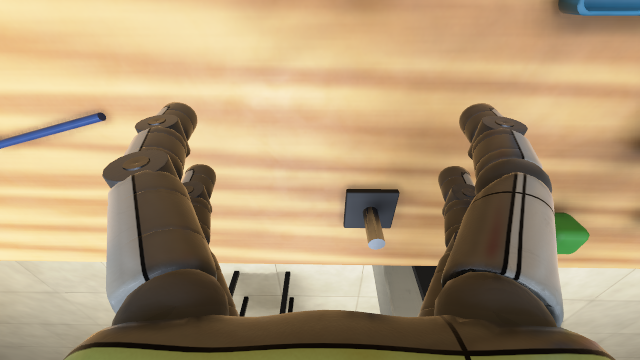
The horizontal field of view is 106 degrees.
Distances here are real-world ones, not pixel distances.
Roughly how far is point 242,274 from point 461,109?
1819 mm

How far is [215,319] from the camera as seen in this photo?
0.04 meters

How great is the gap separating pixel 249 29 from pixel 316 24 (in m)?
0.05

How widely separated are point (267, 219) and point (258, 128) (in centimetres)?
12.7

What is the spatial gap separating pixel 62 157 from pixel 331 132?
287mm

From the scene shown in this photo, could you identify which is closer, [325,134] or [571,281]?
[325,134]

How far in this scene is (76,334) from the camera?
8.065 ft

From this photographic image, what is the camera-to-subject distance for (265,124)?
233 millimetres

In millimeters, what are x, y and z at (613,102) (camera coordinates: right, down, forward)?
(258, -68, 214)

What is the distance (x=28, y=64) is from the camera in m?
0.20

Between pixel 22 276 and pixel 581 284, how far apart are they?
407.4 centimetres

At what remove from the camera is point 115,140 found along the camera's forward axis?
0.25 metres

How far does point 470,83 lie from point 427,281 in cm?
45.8

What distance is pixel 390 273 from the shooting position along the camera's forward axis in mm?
548

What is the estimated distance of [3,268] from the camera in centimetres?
174.0

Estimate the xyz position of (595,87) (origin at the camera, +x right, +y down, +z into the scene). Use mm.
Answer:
(234, -79, 207)

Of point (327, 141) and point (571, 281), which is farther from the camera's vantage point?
point (571, 281)

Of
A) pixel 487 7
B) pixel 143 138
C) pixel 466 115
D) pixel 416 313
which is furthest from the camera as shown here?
pixel 416 313

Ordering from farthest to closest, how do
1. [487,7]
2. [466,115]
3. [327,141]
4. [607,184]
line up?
1. [607,184]
2. [327,141]
3. [487,7]
4. [466,115]

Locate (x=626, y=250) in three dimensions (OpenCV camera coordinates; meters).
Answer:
(0.427, 0.098, 0.339)

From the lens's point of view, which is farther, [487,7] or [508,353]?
[487,7]

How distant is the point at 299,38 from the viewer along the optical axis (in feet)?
0.62

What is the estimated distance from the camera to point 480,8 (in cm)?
17.5
